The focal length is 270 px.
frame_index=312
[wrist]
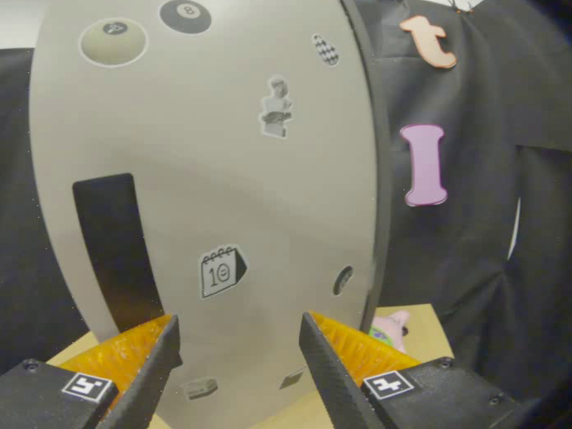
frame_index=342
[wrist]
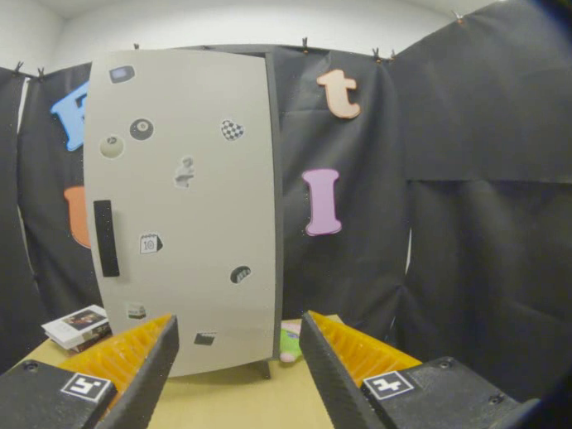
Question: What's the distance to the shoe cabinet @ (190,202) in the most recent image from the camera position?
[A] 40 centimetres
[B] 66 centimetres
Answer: [A]

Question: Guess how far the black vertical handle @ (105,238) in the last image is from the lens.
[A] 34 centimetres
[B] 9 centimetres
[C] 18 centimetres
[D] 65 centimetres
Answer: [A]

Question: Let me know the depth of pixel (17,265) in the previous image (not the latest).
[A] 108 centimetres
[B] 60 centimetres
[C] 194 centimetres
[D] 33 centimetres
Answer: [B]

